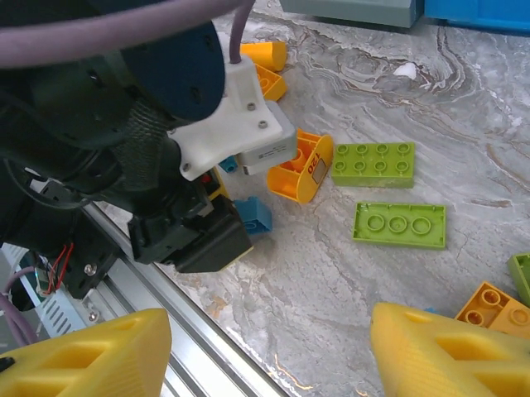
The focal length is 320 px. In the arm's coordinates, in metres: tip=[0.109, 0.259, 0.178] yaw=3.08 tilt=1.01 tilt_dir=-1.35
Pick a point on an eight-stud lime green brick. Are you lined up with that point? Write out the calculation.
Eight-stud lime green brick: pixel (373, 161)
Going straight down, the gripper lands at: (366, 351)
Gap right in the picture ≈ 0.032 m
Gap up in the picture ≈ 0.137 m
Picture right, in the arm's axes = (cos(yaw), sin(yaw)) = (cos(3.08), sin(3.08)) = (-0.998, 0.062)
Picture up, in the arm's axes = (-sin(yaw), cos(yaw)) = (-0.062, -0.998)
Move = gap right × picture right + gap up × picture up = 0.032 × (-0.998, 0.062) + 0.137 × (-0.062, -0.998) = (-0.040, -0.135) m
Goal = tip + move = (0.109, 0.259) + (-0.040, -0.135) = (0.069, 0.124) m
Length of the move = √((-0.040)² + (-0.135)²) = 0.141 m
Lined up (within 0.02 m)? 0.141 ≥ 0.02, so no
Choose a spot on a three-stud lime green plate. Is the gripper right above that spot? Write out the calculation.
Three-stud lime green plate: pixel (399, 226)
Going straight down, the gripper lands at: (366, 351)
Gap right in the picture ≈ 0.040 m
Gap up in the picture ≈ 0.084 m
Picture right, in the arm's axes = (cos(yaw), sin(yaw)) = (cos(3.08), sin(3.08)) = (-0.998, 0.062)
Picture up, in the arm's axes = (-sin(yaw), cos(yaw)) = (-0.062, -0.998)
Move = gap right × picture right + gap up × picture up = 0.040 × (-0.998, 0.062) + 0.084 × (-0.062, -0.998) = (-0.045, -0.081) m
Goal = tip + move = (0.109, 0.259) + (-0.045, -0.081) = (0.064, 0.178) m
Length of the move = √((-0.045)² + (-0.081)²) = 0.093 m
Lined up (within 0.02 m)? 0.093 ≥ 0.02, so no
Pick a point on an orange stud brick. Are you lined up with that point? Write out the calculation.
Orange stud brick: pixel (497, 307)
Going straight down, the gripper lands at: (366, 351)
Gap right in the picture ≈ 0.083 m
Gap up in the picture ≈ 0.019 m
Picture right, in the arm's axes = (cos(yaw), sin(yaw)) = (cos(3.08), sin(3.08)) = (-0.998, 0.062)
Picture up, in the arm's axes = (-sin(yaw), cos(yaw)) = (-0.062, -0.998)
Move = gap right × picture right + gap up × picture up = 0.083 × (-0.998, 0.062) + 0.019 × (-0.062, -0.998) = (-0.084, -0.014) m
Goal = tip + move = (0.109, 0.259) + (-0.084, -0.014) = (0.025, 0.245) m
Length of the move = √((-0.084)² + (-0.014)²) = 0.085 m
Lined up (within 0.02 m)? 0.085 ≥ 0.02, so no
